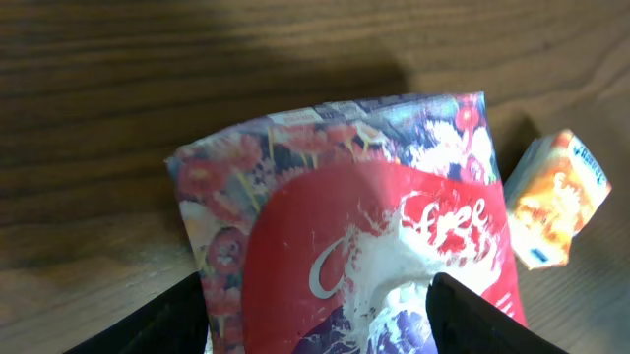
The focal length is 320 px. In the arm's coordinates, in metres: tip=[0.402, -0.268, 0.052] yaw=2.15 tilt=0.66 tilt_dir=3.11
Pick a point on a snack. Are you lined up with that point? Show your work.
Snack: at (556, 185)
Going straight down, the gripper lands at: (314, 290)
Offset right in the image ≈ 0.154 m
Offset up in the image ≈ 0.036 m
Image right, in the arm's axes = (cos(yaw), sin(yaw)) = (cos(2.15), sin(2.15)) = (-0.547, 0.837)
Image up, in the arm's axes = (-sin(yaw), cos(yaw)) = (-0.837, -0.547)
Move = offset right × image right + offset up × image up = 0.154 × (-0.547, 0.837) + 0.036 × (-0.837, -0.547) = (-0.114, 0.109) m
New position = tip + move = (0.402, -0.268) + (-0.114, 0.109) = (0.288, -0.159) m
Distance to move = √((-0.114)² + 0.109²) = 0.158 m
Lined up (within 0.02 m)? 0.158 ≥ 0.02, so no
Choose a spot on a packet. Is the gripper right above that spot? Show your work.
Packet: at (340, 193)
Going straight down, the gripper lands at: (314, 290)
Offset right in the image ≈ 0.004 m
Offset up in the image ≈ 0.028 m
Image right, in the arm's axes = (cos(yaw), sin(yaw)) = (cos(2.15), sin(2.15)) = (-0.547, 0.837)
Image up, in the arm's axes = (-sin(yaw), cos(yaw)) = (-0.837, -0.547)
Move = offset right × image right + offset up × image up = 0.004 × (-0.547, 0.837) + 0.028 × (-0.837, -0.547) = (-0.026, -0.012) m
New position = tip + move = (0.402, -0.268) + (-0.026, -0.012) = (0.376, -0.280) m
Distance to move = √((-0.026)² + (-0.012)²) = 0.029 m
Lined up (within 0.02 m)? 0.029 ≥ 0.02, so no
